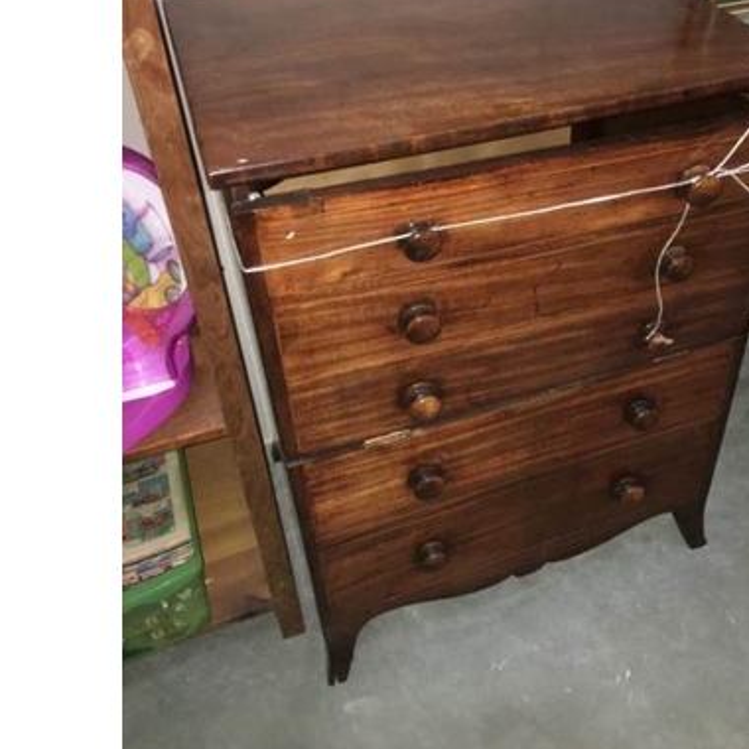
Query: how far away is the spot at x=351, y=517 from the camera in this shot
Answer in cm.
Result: roughly 158.2 cm
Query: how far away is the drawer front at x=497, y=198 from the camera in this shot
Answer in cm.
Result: roughly 136.0 cm
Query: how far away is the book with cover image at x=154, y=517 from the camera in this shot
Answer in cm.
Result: roughly 179.7 cm
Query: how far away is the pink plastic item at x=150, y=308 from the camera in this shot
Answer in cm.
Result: roughly 157.6 cm
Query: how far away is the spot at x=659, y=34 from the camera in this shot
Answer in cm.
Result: roughly 149.5 cm
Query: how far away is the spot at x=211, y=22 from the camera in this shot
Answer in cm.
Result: roughly 152.8 cm
